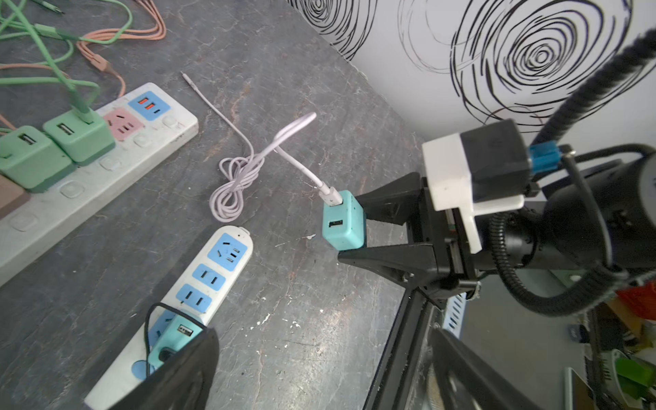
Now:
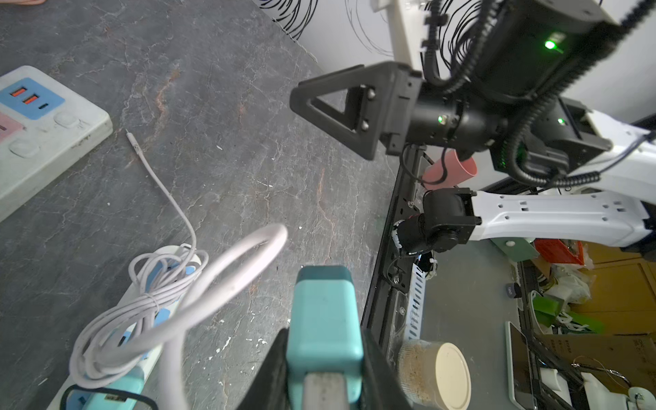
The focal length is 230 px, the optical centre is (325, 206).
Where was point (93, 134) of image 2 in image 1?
[185, 133]
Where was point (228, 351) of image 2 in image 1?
[266, 326]
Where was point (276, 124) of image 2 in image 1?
[325, 133]
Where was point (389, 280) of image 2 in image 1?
[425, 292]
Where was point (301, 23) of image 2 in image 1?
[355, 45]
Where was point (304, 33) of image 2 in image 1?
[357, 54]
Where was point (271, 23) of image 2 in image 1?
[328, 46]
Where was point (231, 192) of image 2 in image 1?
[282, 189]
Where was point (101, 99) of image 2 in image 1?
[192, 108]
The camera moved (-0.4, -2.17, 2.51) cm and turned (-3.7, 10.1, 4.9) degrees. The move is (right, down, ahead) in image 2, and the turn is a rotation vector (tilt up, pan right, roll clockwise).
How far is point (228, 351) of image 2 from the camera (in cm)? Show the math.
Match in image 1: (266, 326)
Lens distortion: small, but non-square pixels can throw off triangulation
Estimated depth ≈ 26.0 cm
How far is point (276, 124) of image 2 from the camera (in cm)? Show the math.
Match in image 1: (325, 133)
Lens distortion: small
Without the rotation = (325, 133) rotated by (3.7, -10.1, -4.9) degrees = (276, 117)
Parallax in y = 117 - 124 = -7 px, too small to triangulate
Estimated depth ≈ 41.4 cm
